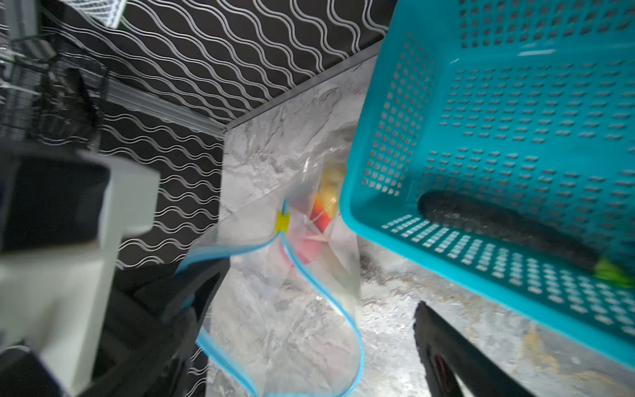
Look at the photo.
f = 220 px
Between point (567, 347) and point (477, 17), which is at greater depth?
Point (477, 17).
Range to point (293, 78)? In mm, please.
Roughly 500 mm.
Report the depth value at point (350, 22). In mm, please.
Roughly 364 mm.
which of point (221, 110) and point (560, 318) does the camera see from farther away
Point (221, 110).
Could you estimate how far point (455, 364) is from the camera? In mm, please.
Roughly 72 mm.
